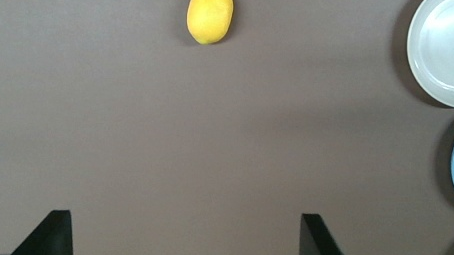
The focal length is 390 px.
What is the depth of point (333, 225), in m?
0.62
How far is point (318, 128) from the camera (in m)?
0.60
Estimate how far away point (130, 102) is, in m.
0.60
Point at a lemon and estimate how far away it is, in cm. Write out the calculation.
Pixel: (209, 17)
Edge pixels: (188, 11), (232, 11)
Apparent span = 232 − 188 = 44 px
Physical span ≈ 6.0 cm
Distance = focal length × physical span / apparent span = 390 × 6.0 / 44 = 53.2 cm
